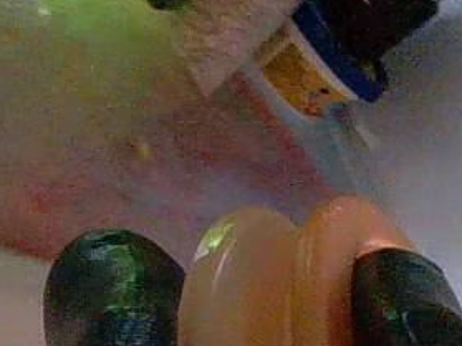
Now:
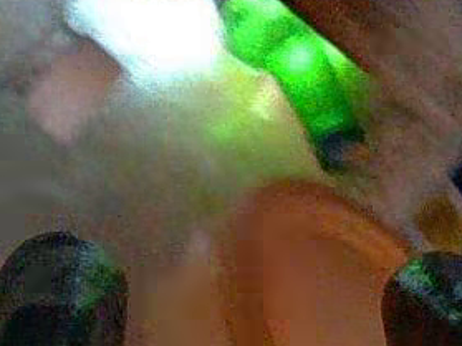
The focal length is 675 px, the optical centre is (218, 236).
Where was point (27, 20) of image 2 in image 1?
out of view
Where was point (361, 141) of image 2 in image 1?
out of view
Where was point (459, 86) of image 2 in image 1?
out of view
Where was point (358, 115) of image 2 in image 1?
out of view
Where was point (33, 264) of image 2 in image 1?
on the gripper
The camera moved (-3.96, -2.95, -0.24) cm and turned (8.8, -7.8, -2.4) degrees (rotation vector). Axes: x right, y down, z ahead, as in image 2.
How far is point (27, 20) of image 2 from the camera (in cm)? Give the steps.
Match in image 1: out of view, so can't triangulate
Estimated depth ~ 18.8 cm
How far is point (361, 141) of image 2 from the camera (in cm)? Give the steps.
Match in image 1: out of view, so can't triangulate
Estimated depth ~ 37.1 cm
